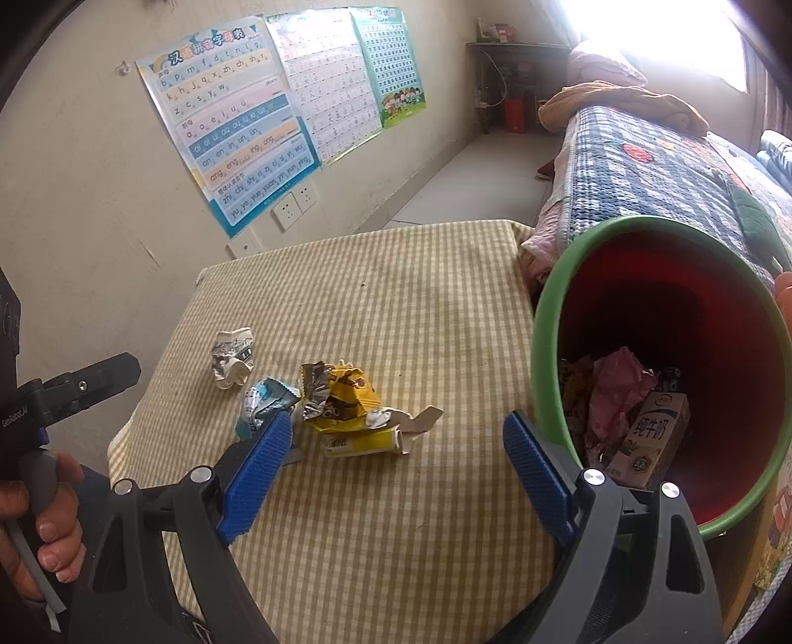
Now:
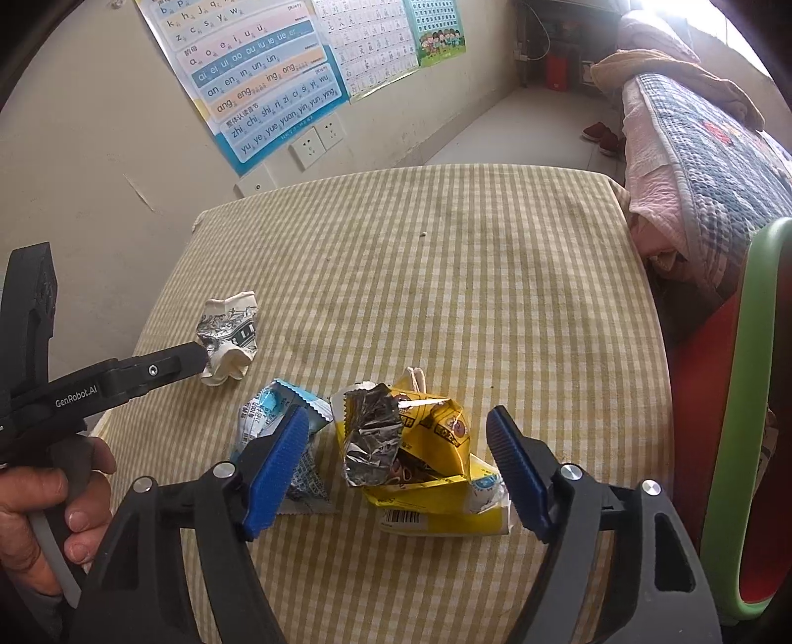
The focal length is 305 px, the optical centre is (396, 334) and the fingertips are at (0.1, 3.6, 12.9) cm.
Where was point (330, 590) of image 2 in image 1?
[299, 518]
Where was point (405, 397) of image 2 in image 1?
[332, 367]
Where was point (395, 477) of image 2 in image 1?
[330, 413]
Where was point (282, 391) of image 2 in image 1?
[270, 384]
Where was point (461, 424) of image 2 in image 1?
[362, 380]
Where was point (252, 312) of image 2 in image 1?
[249, 341]
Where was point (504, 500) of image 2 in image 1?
[392, 426]
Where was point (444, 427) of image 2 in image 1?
[352, 381]
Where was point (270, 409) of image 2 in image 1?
[263, 394]
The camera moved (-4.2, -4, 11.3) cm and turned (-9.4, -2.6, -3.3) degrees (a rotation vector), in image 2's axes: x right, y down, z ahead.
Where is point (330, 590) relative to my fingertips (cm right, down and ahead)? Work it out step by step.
Match in image 1: (299, 518)
Lens distortion: too large to triangulate
Estimated depth ≈ 13.4 cm
Right of the camera ≈ -4.0 cm
Down from the camera ≈ 15.6 cm
Offset = (right, down, depth) − fingertips = (-4.0, 15.6, 13.4) − (0.1, 3.6, 12.9) = (-4.1, 12.0, 0.5) cm
Would the fingertips close on that exact spot? no
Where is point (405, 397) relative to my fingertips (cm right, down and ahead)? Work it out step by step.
Match in image 1: (332, 367)
Lens distortion: small
Corrected for the turn = (332, 367) rotated by (9.4, 2.6, 3.3) degrees = (346, 313)
Parallax in y = 313 − 397 = -84 px
Pixels from centre = 313 − 334 = -21 px
Depth = (focal length × move down − pixels from centre × move ahead) / parallax = (305 × (-4) − (-21) × 11.3) / (-84) = (-1220 − (-237.3)) / (-84) = -982.7 / (-84) = 11.7 cm
Right of the camera = (x − centre x) × depth / focal length = (405 − 396) × 11.7 / 305 = 0.3 cm
Down from the camera = (y − centre y) × depth / focal length = (397 − 334) × 11.7 / 305 = 2.4 cm
Offset = (right, down, depth) − fingertips = (0.3, 2.4, 11.7) − (0.1, 3.6, 12.9) = (0.2, -1.2, -1.2) cm
Would the fingertips close on that exact spot? maybe
